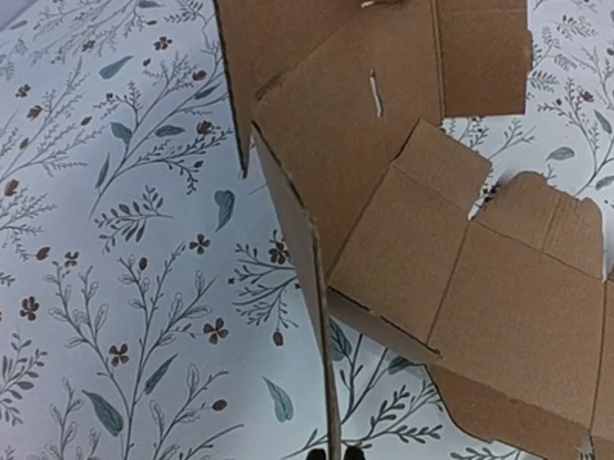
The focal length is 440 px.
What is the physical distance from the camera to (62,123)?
0.313 meters

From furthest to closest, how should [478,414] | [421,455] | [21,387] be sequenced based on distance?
[21,387] → [421,455] → [478,414]

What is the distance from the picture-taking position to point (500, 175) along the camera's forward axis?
268 millimetres

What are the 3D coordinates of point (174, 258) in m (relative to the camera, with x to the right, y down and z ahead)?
(-0.081, 0.017, 0.259)

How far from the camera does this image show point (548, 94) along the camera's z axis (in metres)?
0.295

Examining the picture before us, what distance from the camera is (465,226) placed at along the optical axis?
0.243 m

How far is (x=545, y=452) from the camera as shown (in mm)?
168

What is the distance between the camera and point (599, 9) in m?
0.341

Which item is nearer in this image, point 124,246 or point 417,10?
point 417,10

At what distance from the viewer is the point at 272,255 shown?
256mm

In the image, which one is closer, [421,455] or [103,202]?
[421,455]

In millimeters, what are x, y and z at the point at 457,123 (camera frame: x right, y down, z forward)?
(104, -75, 287)

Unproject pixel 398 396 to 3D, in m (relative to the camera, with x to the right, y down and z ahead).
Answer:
(0.048, 0.089, 0.219)

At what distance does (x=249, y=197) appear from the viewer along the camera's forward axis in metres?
0.273

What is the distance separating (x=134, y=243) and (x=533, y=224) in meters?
0.248

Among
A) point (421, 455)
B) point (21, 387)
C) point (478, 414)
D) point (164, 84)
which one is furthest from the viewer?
point (164, 84)

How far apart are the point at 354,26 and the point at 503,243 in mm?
145

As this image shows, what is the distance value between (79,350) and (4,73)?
0.997 feet

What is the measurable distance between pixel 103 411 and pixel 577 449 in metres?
0.258

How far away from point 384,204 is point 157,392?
6.63 inches

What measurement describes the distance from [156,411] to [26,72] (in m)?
0.339

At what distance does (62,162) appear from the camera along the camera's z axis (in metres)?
0.298

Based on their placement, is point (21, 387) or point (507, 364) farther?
point (21, 387)
